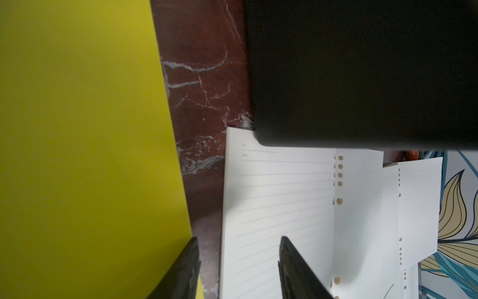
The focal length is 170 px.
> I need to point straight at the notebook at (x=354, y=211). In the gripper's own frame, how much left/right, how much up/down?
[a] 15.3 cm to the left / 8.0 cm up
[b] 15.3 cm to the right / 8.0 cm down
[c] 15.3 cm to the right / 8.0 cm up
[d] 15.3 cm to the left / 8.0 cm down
[b] 15.3 cm to the right / 8.0 cm down
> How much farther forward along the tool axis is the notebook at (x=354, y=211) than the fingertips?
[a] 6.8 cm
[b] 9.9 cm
[b] 9.9 cm
